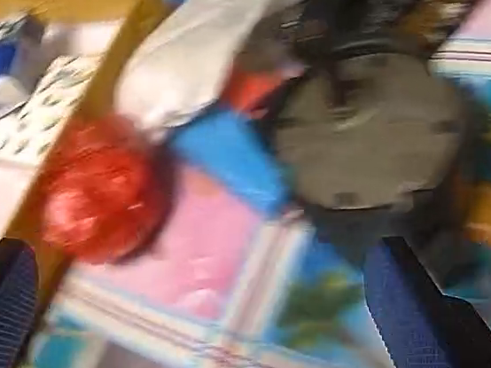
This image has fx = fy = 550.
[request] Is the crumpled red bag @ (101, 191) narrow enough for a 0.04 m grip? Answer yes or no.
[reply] No.
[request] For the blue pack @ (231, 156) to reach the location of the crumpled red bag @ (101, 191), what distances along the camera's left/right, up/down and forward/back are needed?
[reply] Left: 0.053 m, down: 0.015 m, forward: 0.005 m.
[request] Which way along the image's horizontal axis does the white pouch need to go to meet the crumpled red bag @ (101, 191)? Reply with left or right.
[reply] Left.
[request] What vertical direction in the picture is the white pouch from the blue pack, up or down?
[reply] Up.
